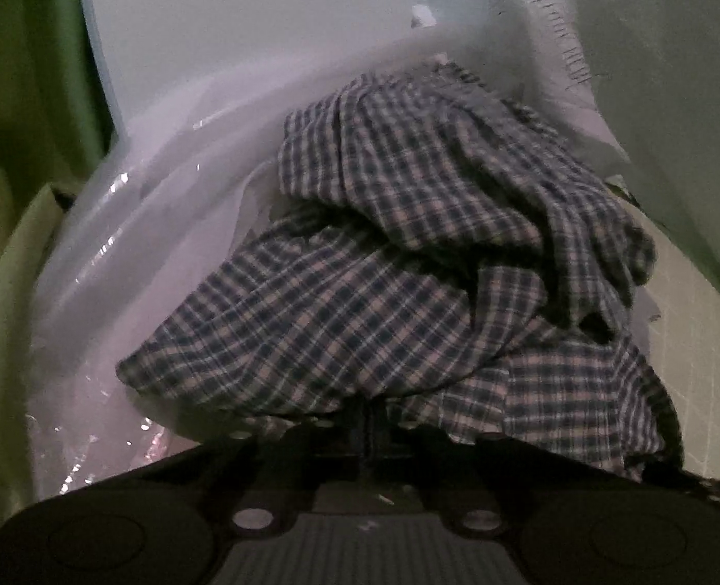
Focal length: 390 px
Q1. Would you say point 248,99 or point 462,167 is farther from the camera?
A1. Point 248,99

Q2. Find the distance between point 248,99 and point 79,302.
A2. 172 millimeters

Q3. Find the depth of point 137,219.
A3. 192 millimeters

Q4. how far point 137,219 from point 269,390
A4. 131 millimeters

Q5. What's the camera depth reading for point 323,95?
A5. 281 millimeters

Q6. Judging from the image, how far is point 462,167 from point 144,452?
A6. 217 millimeters

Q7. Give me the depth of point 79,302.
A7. 165 millimeters

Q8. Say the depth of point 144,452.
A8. 162 millimeters

